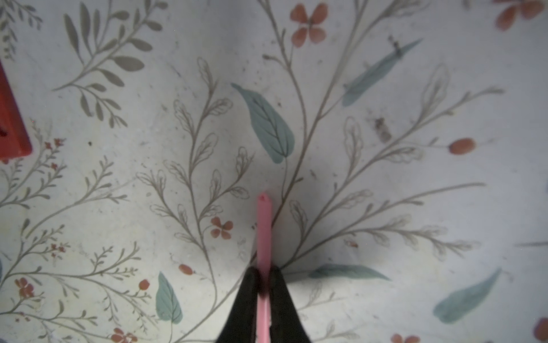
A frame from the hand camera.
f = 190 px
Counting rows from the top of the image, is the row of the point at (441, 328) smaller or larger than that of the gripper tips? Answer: larger
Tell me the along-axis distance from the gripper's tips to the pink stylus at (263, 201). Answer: 0.008 meters
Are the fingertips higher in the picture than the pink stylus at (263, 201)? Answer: no
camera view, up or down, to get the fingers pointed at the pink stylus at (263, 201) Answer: up
